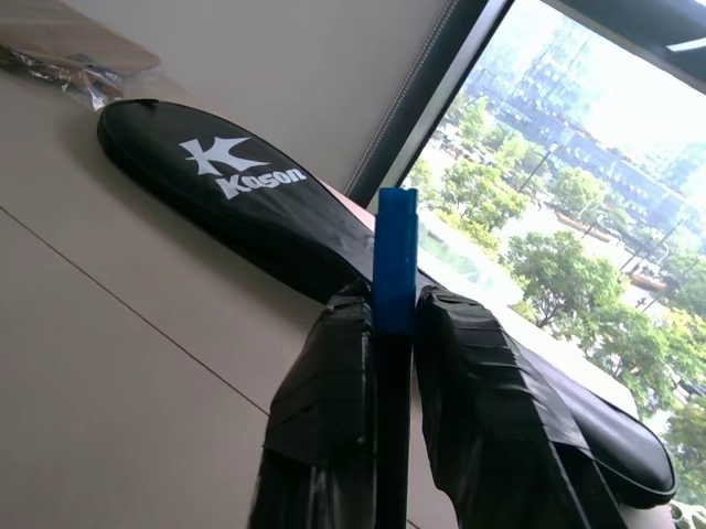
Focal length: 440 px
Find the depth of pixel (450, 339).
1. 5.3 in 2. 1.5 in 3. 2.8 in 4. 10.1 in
3. 2.8 in
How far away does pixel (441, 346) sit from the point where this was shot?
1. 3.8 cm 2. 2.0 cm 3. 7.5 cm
3. 7.5 cm
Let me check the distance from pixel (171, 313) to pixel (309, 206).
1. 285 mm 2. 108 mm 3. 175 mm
3. 175 mm
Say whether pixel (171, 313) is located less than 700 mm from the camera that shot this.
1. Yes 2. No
1. Yes
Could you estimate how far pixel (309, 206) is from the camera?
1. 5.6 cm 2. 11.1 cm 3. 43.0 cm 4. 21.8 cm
3. 43.0 cm
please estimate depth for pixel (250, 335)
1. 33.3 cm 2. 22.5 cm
1. 33.3 cm
